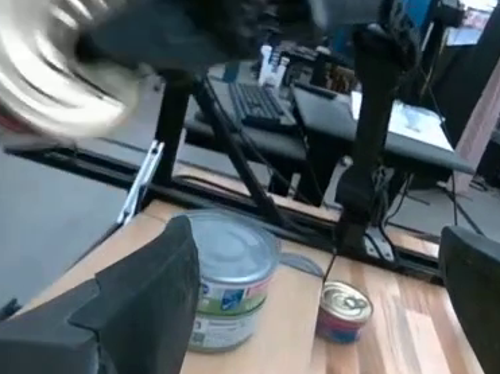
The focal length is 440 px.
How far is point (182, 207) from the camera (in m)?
0.781
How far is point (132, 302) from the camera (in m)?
0.070
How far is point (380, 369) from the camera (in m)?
0.548
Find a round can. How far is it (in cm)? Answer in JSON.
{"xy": [220, 331], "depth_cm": 29.2}
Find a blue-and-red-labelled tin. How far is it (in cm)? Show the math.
Position in the image: (347, 304)
Edge pixels: (341, 341), (349, 286)
Span in the image = √((349 - 341)² + (341 - 286)²) = 56 px
Physical span ≈ 7.9 cm
Distance = focal length · physical span / span in the image = 440 · 7.9 / 56 = 62.1 cm
